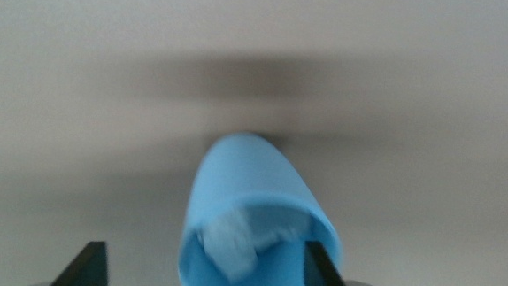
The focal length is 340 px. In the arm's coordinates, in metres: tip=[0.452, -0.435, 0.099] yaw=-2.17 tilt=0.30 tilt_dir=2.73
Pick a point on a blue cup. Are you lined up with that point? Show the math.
Blue cup: pixel (253, 213)
Spot straight below the gripper: (205, 174)
Error right in the picture ≈ 0.026 m
Error up in the picture ≈ -0.003 m
Picture right, in the arm's axes = (cos(yaw), sin(yaw)) = (cos(-2.17), sin(-2.17)) = (-0.564, -0.826)
Picture up, in the arm's axes = (-sin(yaw), cos(yaw)) = (0.826, -0.564)
Move = error right × picture right + error up × picture up = 0.026 × (-0.564, -0.826) + (-0.003) × (0.826, -0.564) = (-0.017, -0.020) m
Goal = tip + move = (0.452, -0.435) + (-0.017, -0.020) = (0.435, -0.455) m
Length of the move = √((-0.017)² + (-0.020)²) = 0.026 m
Lined up (within 0.02 m)? 0.026 ≥ 0.02, so no
